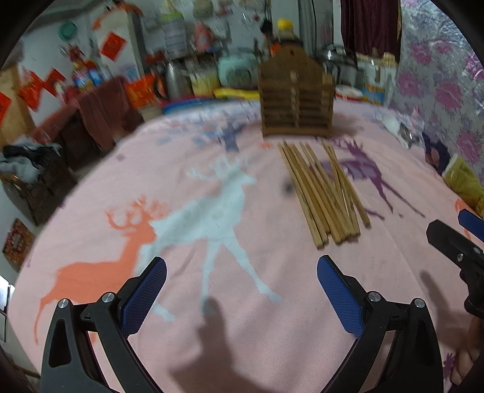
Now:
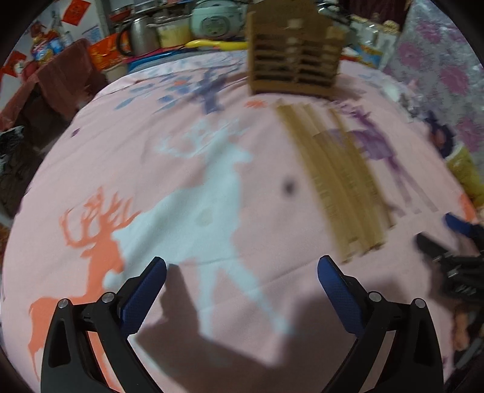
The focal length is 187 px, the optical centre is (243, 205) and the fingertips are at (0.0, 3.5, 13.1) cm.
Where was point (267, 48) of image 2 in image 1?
[274, 99]
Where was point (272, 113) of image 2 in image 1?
[276, 151]
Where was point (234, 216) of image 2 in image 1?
[237, 215]
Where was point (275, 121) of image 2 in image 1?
[278, 157]
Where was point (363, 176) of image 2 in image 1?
[344, 191]
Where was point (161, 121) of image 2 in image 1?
[193, 156]
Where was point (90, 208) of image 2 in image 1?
[135, 206]
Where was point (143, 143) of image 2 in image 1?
[179, 170]
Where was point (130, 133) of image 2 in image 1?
[169, 163]
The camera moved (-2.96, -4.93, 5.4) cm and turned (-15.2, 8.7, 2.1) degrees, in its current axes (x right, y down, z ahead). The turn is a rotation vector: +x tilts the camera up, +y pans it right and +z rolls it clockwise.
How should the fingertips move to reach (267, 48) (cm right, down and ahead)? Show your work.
In image 1: (274, 99)
Lens distortion: too large to triangulate
Depth by eye: about 18.8 cm
Right of the camera: about 3.4 cm
Down from the camera: about -21.8 cm
From the fingertips = (right, down, depth) - fingertips = (3.4, -21.8, 18.8) - (0.0, 3.5, 13.1) = (3.4, -25.3, 5.7) cm
Between the fingers? no
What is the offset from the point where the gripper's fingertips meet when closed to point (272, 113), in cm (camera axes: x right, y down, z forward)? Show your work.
In image 1: (276, 151)
Lens distortion: small
Corrected for the turn = (276, 151) rotated by (15.2, -8.7, -2.1) degrees = (246, 92)
Shift in x = 246 - 272 = -26 px
Pixels from centre = 246 - 243 = 3 px
Depth = (focal length * move right - pixels from centre * move ahead) / shift = (187 * (-2.96) - 3 * 5.4) / (-26) = (-553.52 - 16.2) / (-26) = -569.72 / (-26) = 21.9 cm
Right of the camera: about 3.8 cm
Down from the camera: about -11.9 cm
From the fingertips = (right, down, depth) - fingertips = (3.8, -11.9, 21.9) - (0.0, 3.5, 13.1) = (3.8, -15.4, 8.8) cm
Between the fingers? no
